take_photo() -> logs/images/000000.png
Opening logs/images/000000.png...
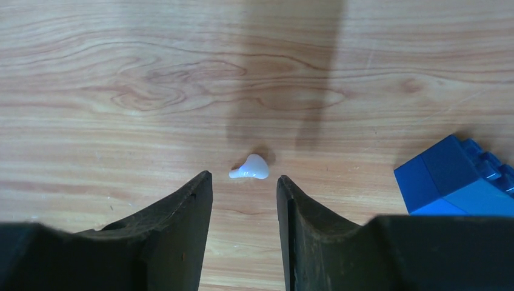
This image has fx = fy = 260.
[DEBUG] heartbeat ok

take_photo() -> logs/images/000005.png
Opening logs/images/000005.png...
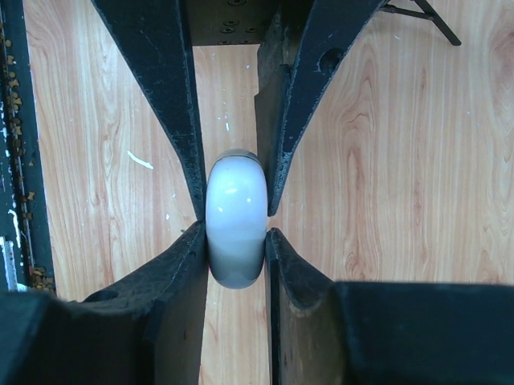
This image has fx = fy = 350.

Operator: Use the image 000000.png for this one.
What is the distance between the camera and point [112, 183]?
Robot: About 0.211 m.
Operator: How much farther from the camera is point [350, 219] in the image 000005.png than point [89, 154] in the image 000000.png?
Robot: 0.233 m.
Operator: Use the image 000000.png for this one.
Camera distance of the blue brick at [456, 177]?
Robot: About 0.128 m.
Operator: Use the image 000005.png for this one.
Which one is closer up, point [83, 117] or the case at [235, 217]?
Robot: The case at [235, 217].
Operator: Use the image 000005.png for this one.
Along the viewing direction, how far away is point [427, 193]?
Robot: About 0.426 m.
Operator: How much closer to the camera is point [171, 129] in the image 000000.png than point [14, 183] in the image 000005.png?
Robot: 0.222 m.
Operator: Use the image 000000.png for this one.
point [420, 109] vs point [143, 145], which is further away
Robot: Point [143, 145].
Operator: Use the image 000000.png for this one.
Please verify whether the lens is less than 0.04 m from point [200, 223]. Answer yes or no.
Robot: No.
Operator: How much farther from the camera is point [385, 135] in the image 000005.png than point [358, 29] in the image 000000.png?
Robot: 0.300 m.
